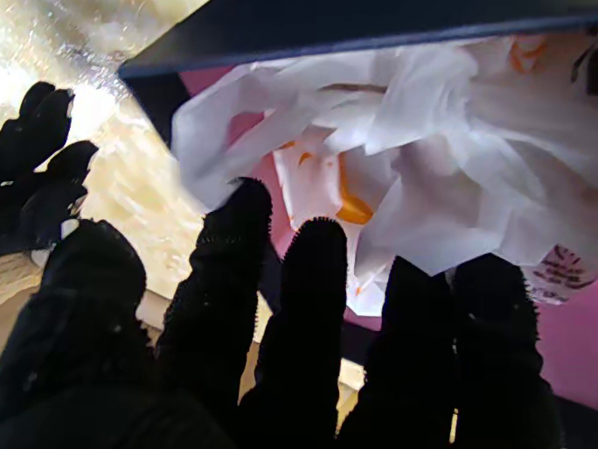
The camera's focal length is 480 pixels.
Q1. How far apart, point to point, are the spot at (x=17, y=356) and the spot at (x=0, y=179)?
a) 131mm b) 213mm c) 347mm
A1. b

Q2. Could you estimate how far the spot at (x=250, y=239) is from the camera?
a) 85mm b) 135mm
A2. b

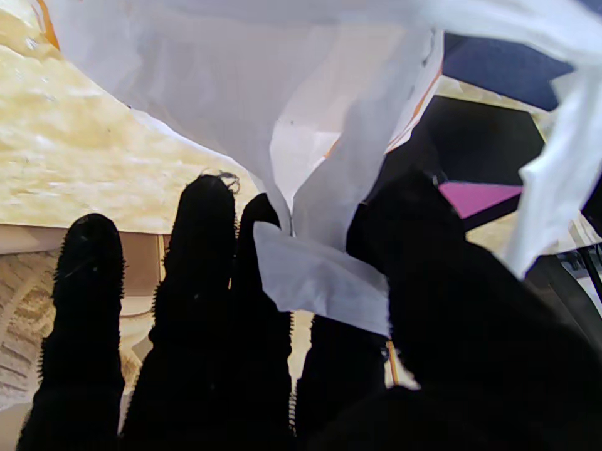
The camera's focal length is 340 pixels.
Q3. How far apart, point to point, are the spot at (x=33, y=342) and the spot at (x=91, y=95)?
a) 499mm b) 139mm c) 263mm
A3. c

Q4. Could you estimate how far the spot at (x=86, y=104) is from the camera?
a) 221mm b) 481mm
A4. a

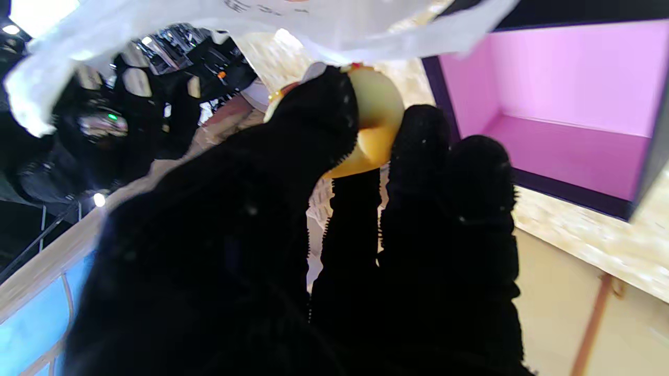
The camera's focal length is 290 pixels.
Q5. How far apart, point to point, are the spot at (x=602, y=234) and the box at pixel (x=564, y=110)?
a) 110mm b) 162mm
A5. b

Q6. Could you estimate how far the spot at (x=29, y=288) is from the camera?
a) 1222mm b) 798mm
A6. b

